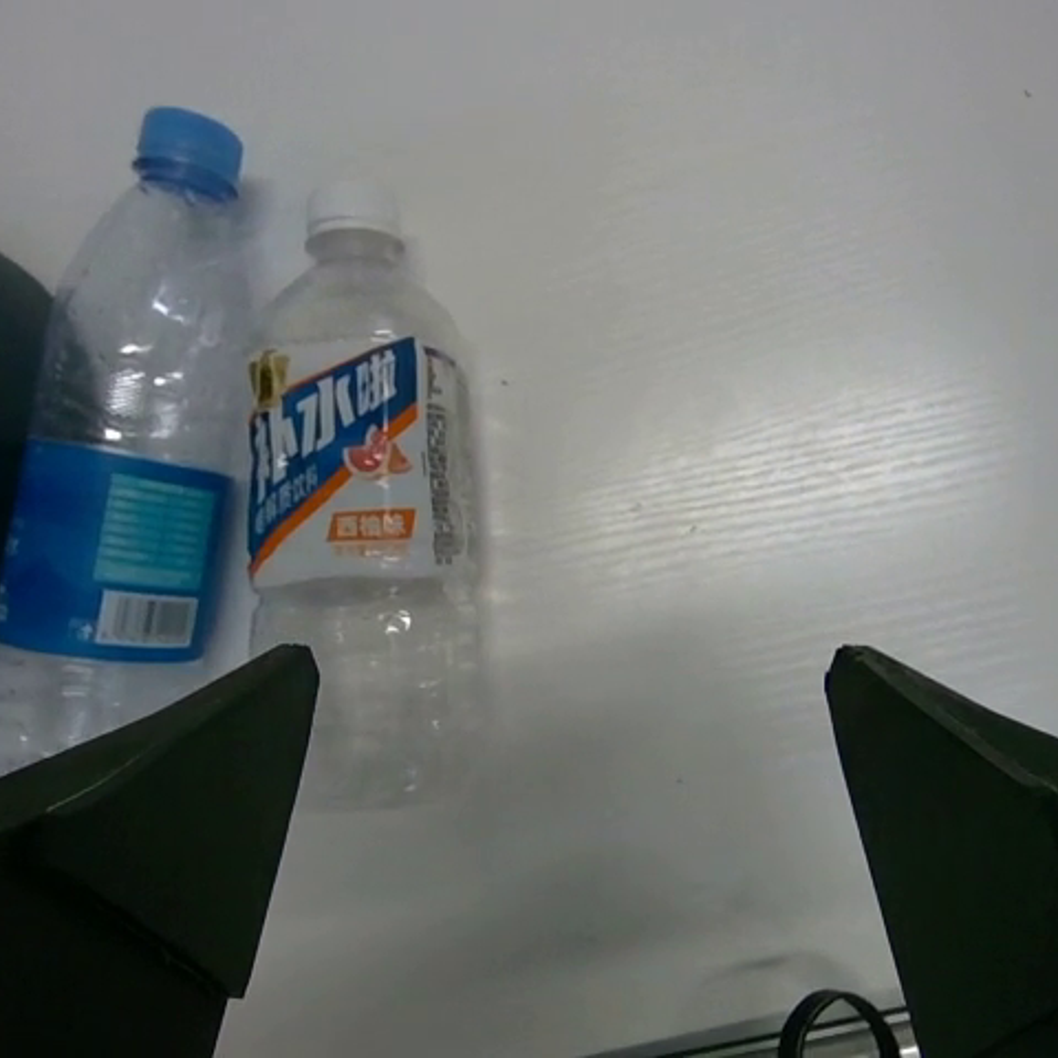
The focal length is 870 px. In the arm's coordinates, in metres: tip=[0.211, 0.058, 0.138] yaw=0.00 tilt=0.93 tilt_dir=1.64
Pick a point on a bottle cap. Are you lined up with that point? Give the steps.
Bottle cap: pixel (188, 153)
Going straight down, the gripper lands at: (618, 633)
Gap right in the picture ~ -0.135 m
Gap up in the picture ~ 0.158 m
Picture right, in the arm's axes = (cos(yaw), sin(yaw)) = (cos(0.00), sin(0.00)) = (1.000, 0.000)
Picture up, in the arm's axes = (-sin(yaw), cos(yaw)) = (0.000, 1.000)
Move = gap right * picture right + gap up * picture up = -0.135 * (1.000, 0.000) + 0.158 * (0.000, 1.000) = (-0.135, 0.158) m
New position = tip + move = (0.211, 0.058) + (-0.135, 0.158) = (0.076, 0.216) m
Distance to move = sqrt((-0.135)**2 + 0.158**2) = 0.208 m
Lined up (within 0.02 m)? 0.208 >= 0.02, so no
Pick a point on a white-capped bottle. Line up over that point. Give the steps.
White-capped bottle: pixel (364, 571)
Going straight down, the gripper lands at: (618, 633)
Gap right in the picture ~ -0.069 m
Gap up in the picture ~ 0.021 m
Picture right, in the arm's axes = (cos(yaw), sin(yaw)) = (cos(0.00), sin(0.00)) = (1.000, 0.000)
Picture up, in the arm's axes = (-sin(yaw), cos(yaw)) = (0.000, 1.000)
Move = gap right * picture right + gap up * picture up = -0.069 * (1.000, 0.000) + 0.021 * (0.000, 1.000) = (-0.069, 0.021) m
New position = tip + move = (0.211, 0.058) + (-0.069, 0.021) = (0.142, 0.079) m
Distance to move = sqrt((-0.069)**2 + 0.021**2) = 0.072 m
Lined up before the move (within 0.02 m)? 0.072 >= 0.02, so no
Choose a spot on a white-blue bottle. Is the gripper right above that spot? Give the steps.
White-blue bottle: pixel (106, 605)
Going straight down, the gripper lands at: (618, 633)
Gap right in the picture ~ -0.151 m
Gap up in the picture ~ 0.012 m
Picture right, in the arm's axes = (cos(yaw), sin(yaw)) = (cos(0.00), sin(0.00)) = (1.000, 0.000)
Picture up, in the arm's axes = (-sin(yaw), cos(yaw)) = (0.000, 1.000)
Move = gap right * picture right + gap up * picture up = -0.151 * (1.000, 0.000) + 0.012 * (0.000, 1.000) = (-0.151, 0.012) m
New position = tip + move = (0.211, 0.058) + (-0.151, 0.012) = (0.060, 0.070) m
Distance to move = sqrt((-0.151)**2 + 0.012**2) = 0.151 m
Lined up (within 0.02 m)? 0.151 >= 0.02, so no
